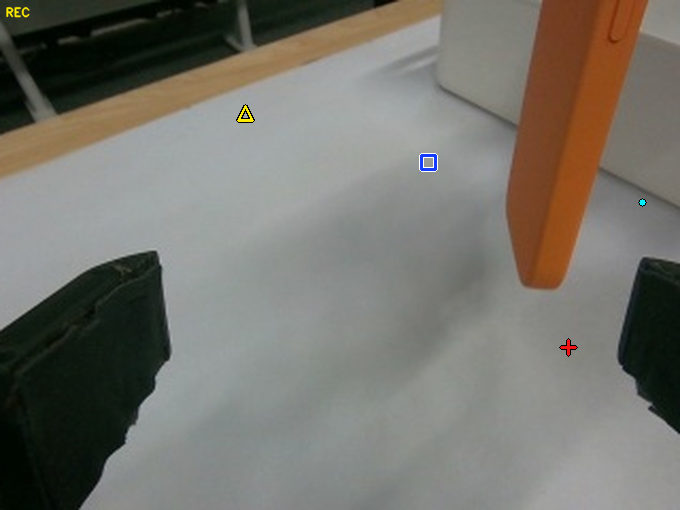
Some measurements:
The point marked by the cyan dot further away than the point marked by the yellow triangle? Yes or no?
no
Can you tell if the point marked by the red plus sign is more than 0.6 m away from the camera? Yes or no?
no
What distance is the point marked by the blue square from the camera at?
0.333 m
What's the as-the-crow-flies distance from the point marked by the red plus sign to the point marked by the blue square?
0.161 m
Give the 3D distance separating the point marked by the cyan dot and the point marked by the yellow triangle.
0.301 m
